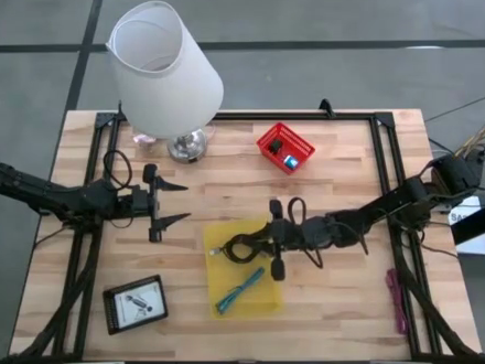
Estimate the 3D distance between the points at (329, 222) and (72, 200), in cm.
57.8
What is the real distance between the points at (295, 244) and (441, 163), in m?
0.342
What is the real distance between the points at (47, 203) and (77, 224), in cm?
9.2
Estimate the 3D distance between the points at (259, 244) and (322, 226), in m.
0.170
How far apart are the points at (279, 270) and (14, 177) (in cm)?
61.0
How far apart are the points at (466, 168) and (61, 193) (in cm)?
85.2
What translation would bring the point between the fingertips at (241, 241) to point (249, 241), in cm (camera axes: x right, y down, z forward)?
1.8, -0.3, -1.4
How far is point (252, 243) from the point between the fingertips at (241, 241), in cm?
3.3
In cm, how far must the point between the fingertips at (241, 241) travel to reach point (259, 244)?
5.0
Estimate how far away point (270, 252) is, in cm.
81.9
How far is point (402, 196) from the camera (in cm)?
69.7
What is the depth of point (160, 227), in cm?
80.3
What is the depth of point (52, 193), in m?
0.791
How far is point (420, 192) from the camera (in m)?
0.674
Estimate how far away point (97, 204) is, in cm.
73.9
